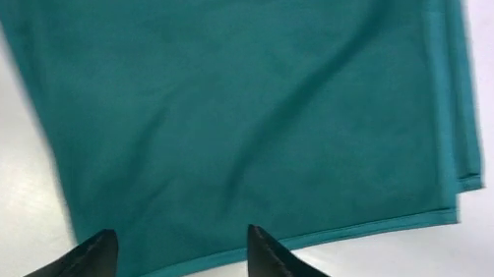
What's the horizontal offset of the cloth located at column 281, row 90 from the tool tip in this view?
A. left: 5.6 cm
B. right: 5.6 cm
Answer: B
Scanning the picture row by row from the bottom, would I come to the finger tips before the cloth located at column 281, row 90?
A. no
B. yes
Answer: B
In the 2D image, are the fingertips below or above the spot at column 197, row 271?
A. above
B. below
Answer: A
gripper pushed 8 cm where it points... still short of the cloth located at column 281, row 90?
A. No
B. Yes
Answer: B
